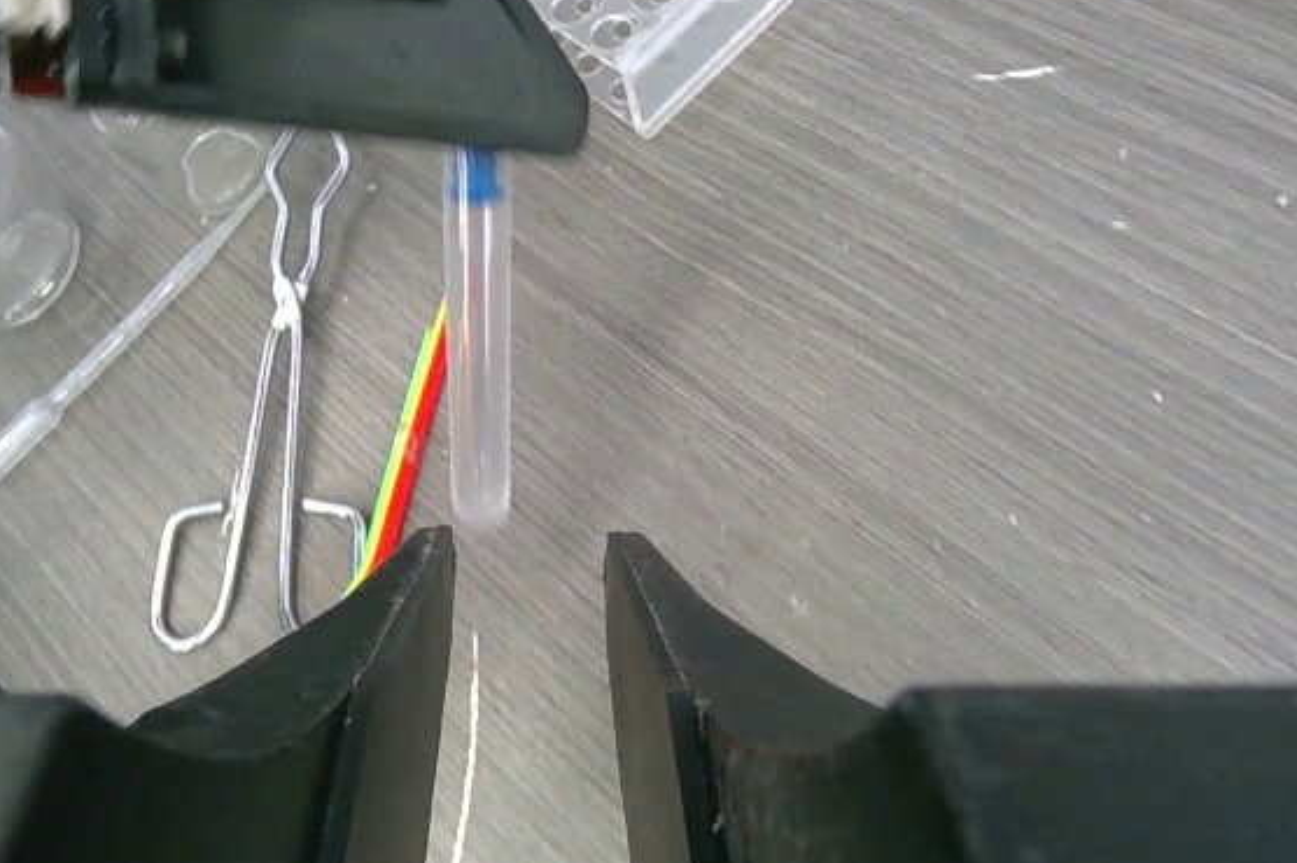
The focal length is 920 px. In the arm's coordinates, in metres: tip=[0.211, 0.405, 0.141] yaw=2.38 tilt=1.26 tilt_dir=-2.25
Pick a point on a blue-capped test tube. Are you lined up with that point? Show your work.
Blue-capped test tube: pixel (477, 204)
Spot straight below the gripper: (638, 662)
Error right in the picture: about -0.008 m
Error up in the picture: about 0.064 m
Picture right, in the arm's axes = (cos(yaw), sin(yaw)) = (cos(2.38), sin(2.38)) = (-0.724, 0.690)
Picture up, in the arm's axes = (-sin(yaw), cos(yaw)) = (-0.690, -0.724)
Move = error right * picture right + error up * picture up = -0.008 * (-0.724, 0.690) + 0.064 * (-0.690, -0.724) = (-0.038, -0.052) m
New position = tip + move = (0.211, 0.405) + (-0.038, -0.052) = (0.173, 0.353) m
Distance to move = sqrt((-0.038)^2 + (-0.052)^2) = 0.064 m
Lined up (within 0.02 m)? 0.064 >= 0.02, so no
